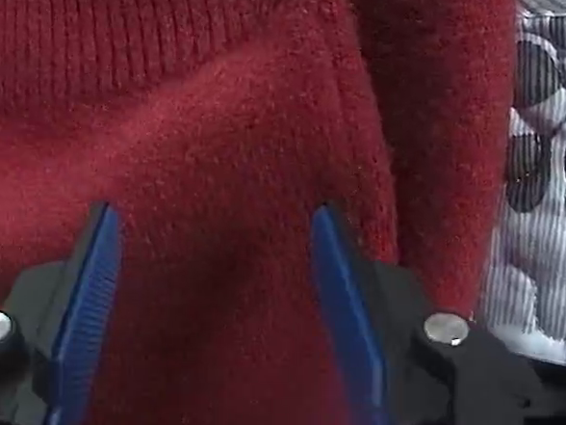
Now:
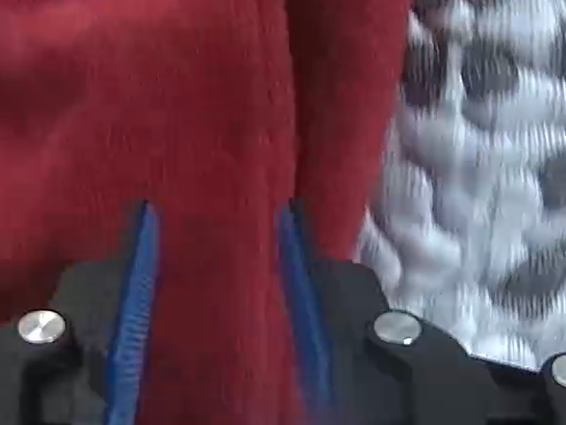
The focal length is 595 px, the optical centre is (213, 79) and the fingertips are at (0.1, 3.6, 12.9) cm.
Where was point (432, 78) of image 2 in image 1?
[535, 176]
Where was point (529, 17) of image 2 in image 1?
out of view
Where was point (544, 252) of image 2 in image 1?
out of view
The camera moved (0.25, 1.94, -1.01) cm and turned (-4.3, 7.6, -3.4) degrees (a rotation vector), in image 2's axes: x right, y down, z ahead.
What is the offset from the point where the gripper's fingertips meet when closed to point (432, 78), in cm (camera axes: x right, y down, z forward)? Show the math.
Match in image 1: (535, 176)
Lens distortion: too large to triangulate
Depth by eye ≈ 16.3 cm
Right of the camera ≈ 6.3 cm
Down from the camera ≈ 0.0 cm
From the fingertips = (right, down, depth) − fingertips = (6.3, 0.0, 16.3) − (0.1, 3.6, 12.9) = (6.2, -3.6, 3.4) cm
Would closing now pinch that exact spot? no
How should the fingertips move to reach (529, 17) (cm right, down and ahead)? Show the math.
Match in image 1: out of view, so can't triangulate
Depth by eye ≈ 15.2 cm
Right of the camera ≈ 9.0 cm
Down from the camera ≈ -1.8 cm
From the fingertips = (right, down, depth) − fingertips = (9.0, -1.8, 15.2) − (0.1, 3.6, 12.9) = (8.9, -5.4, 2.3) cm
Would closing now pinch that exact spot? no
